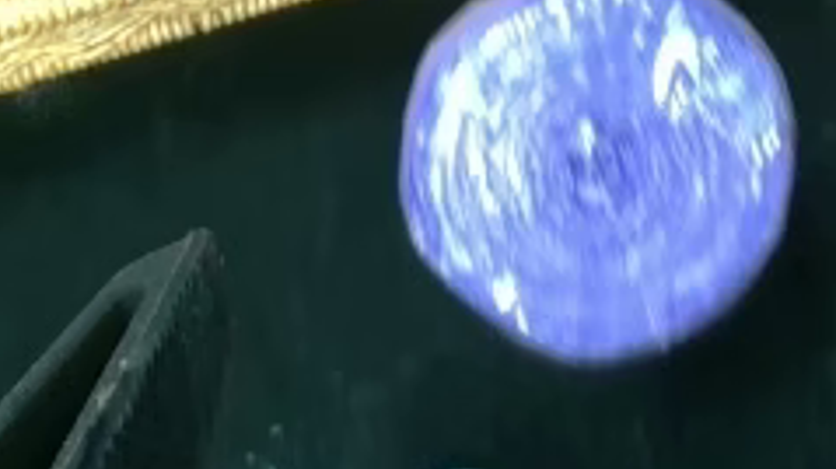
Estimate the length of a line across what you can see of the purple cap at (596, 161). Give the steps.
True size ~ 6.1 cm
Edges: (404, 161), (792, 161)
Apparent size = 792 - 404 = 388 px
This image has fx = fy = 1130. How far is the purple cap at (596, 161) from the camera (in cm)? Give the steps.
Depth = focal length * true size / apparent size = 1130 * 6.1 / 388 = 17.8 cm
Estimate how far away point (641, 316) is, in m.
0.18
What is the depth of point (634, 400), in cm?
29.9
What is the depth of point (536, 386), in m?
0.30
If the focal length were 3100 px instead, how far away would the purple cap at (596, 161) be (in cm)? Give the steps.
Depth = focal length * true size / apparent size = 3100 * 6.1 / 388 = 48.7 cm
